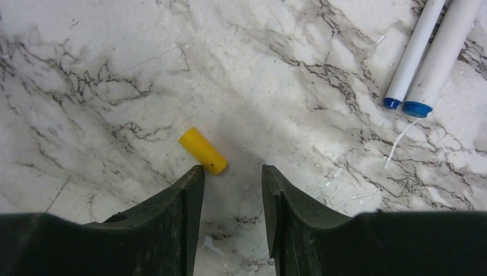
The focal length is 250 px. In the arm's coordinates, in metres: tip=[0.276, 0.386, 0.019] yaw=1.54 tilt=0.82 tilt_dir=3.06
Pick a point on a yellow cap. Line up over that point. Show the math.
Yellow cap: pixel (195, 143)
Where the gripper would land: (233, 168)
Gap right in the image: about -0.023 m
Gap up in the image: about 0.016 m
Image right, in the arm's axes = (cos(yaw), sin(yaw)) = (cos(1.54), sin(1.54)) = (0.031, 1.000)
Image up, in the arm's axes = (-sin(yaw), cos(yaw)) = (-1.000, 0.031)
Move = gap right * image right + gap up * image up = -0.023 * (0.031, 1.000) + 0.016 * (-1.000, 0.031) = (-0.017, -0.023) m
Target = tip + move = (0.276, 0.386) + (-0.017, -0.023) = (0.259, 0.363) m
Length of the move = sqrt((-0.017)^2 + (-0.023)^2) = 0.029 m
Lined up already (within 0.02 m)? 0.029 >= 0.02, so no
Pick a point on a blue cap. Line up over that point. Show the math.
Blue cap: pixel (416, 109)
Where the gripper would land: (233, 168)
Gap right in the image: about 0.109 m
Gap up in the image: about 0.036 m
Image right, in the arm's axes = (cos(yaw), sin(yaw)) = (cos(1.54), sin(1.54)) = (0.031, 1.000)
Image up, in the arm's axes = (-sin(yaw), cos(yaw)) = (-1.000, 0.031)
Move = gap right * image right + gap up * image up = 0.109 * (0.031, 1.000) + 0.036 * (-1.000, 0.031) = (-0.033, 0.110) m
Target = tip + move = (0.276, 0.386) + (-0.033, 0.110) = (0.243, 0.496) m
Length of the move = sqrt((-0.033)^2 + 0.110^2) = 0.115 m
Lined up already (within 0.02 m)? 0.115 >= 0.02, so no
